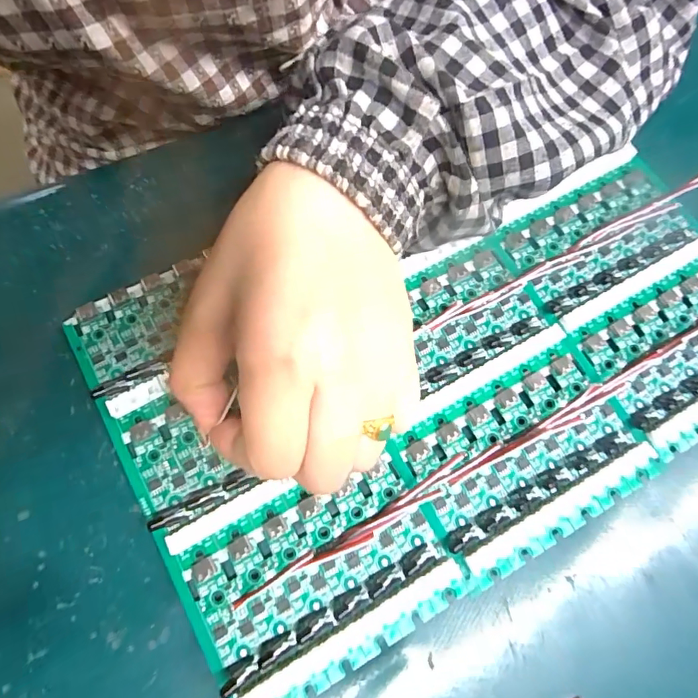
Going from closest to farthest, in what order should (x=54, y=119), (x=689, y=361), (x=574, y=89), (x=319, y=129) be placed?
1. (x=319, y=129)
2. (x=574, y=89)
3. (x=689, y=361)
4. (x=54, y=119)

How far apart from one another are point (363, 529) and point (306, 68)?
0.609ft

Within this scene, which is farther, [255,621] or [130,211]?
[130,211]

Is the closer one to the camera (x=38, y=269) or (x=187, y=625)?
(x=187, y=625)

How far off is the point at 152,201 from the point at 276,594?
7.73 inches

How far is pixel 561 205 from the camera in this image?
0.26 metres

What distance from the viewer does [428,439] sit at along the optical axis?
215mm

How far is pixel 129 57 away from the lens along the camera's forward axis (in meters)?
0.20

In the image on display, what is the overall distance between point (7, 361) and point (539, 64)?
0.27 m

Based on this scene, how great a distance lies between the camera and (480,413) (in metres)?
0.22

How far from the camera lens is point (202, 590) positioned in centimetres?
18.4

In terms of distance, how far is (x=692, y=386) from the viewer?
23.0 cm

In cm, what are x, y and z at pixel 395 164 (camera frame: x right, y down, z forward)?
(1.6, -6.8, 17.8)

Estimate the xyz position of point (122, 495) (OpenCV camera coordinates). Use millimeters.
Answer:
(-97, 63, 196)

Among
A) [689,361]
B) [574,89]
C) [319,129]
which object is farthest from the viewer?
[689,361]

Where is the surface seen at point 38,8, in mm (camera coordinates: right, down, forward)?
(-120, -130, 176)

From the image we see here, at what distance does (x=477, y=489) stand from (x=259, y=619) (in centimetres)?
10.4

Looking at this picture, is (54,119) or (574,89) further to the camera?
(54,119)

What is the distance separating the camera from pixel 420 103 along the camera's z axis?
0.17 m

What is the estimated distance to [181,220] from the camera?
0.24m

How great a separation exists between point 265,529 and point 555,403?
0.464 ft

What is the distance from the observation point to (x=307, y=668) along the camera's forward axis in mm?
177

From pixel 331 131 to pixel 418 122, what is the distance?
31 millimetres
